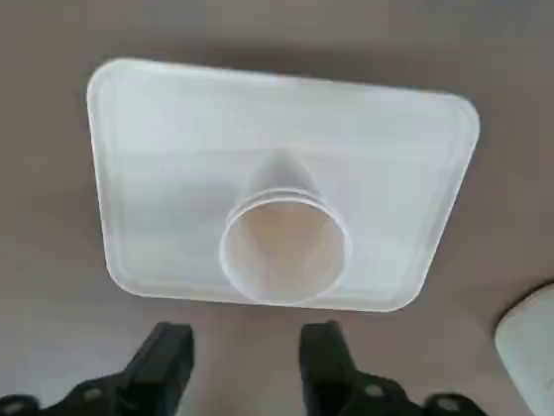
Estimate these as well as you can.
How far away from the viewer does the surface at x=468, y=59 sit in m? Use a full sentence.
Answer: The distance between the lens and the surface at x=468, y=59 is 0.288 metres.
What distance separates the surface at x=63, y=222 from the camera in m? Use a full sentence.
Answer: The estimated depth of the surface at x=63, y=222 from the camera is 0.342 metres.
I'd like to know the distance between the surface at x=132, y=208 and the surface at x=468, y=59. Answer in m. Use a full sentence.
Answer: As the crow flies, the surface at x=132, y=208 to the surface at x=468, y=59 is 0.295 metres.
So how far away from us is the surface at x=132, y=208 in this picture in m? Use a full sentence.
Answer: Relative to the camera, the surface at x=132, y=208 sits at a depth of 0.334 metres.
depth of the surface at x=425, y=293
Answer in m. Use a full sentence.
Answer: Seen from the camera, the surface at x=425, y=293 lies at a depth of 0.392 metres.
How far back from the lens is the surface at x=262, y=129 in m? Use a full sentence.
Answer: From where the picture was taken, the surface at x=262, y=129 is about 0.305 metres away.
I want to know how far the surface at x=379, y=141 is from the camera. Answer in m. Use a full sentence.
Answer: The surface at x=379, y=141 is at a depth of 0.312 metres.
